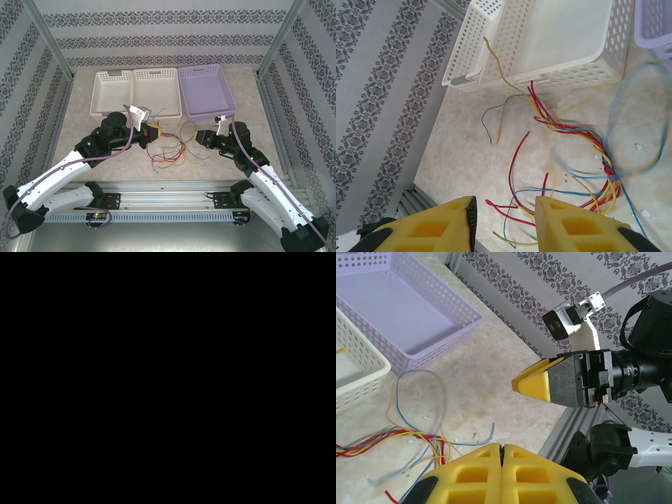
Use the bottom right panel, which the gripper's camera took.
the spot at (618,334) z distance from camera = 60.8 cm
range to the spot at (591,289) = 59.8 cm
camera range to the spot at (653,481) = 60.0 cm
